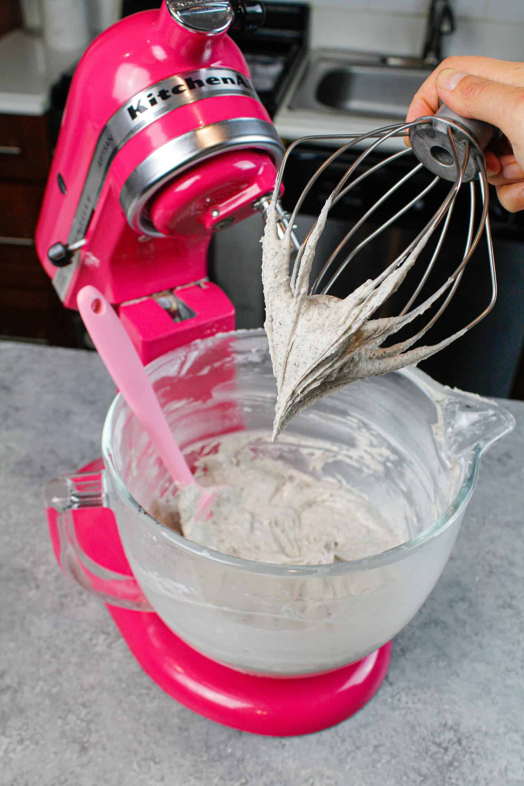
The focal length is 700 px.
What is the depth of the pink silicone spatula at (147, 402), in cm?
60.3
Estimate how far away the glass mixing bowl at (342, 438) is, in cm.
59.2
